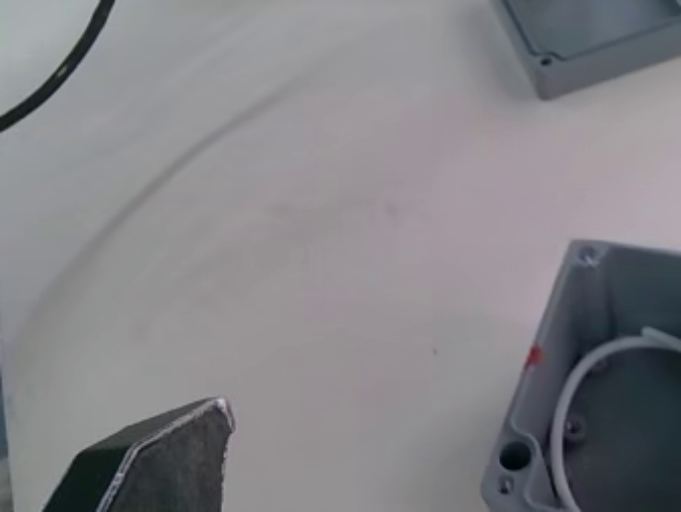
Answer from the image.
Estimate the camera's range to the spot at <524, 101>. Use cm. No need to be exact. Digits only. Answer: 31
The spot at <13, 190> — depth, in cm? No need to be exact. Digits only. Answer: 35
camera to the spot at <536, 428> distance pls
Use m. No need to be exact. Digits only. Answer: 0.18
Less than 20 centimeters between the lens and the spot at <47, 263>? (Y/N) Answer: N
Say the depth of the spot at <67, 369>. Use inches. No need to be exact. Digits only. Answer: 11
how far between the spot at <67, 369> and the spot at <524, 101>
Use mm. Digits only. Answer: 195
